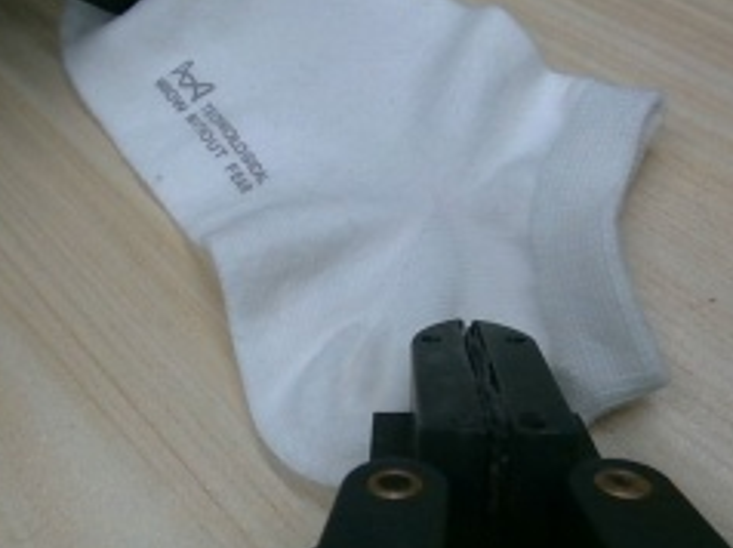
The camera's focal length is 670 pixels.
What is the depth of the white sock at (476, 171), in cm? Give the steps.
Actual size ≈ 8.8 cm
Endpoints: (195, 239), (650, 130)
Size in pixels = √((650 - 195)² + (239 - 130)²) = 468 px
Depth = focal length · actual size / size in pixels = 670 · 8.8 / 468 = 12.6 cm
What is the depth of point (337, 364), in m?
0.100
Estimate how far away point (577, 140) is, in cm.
11.9
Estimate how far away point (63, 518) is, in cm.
11.6
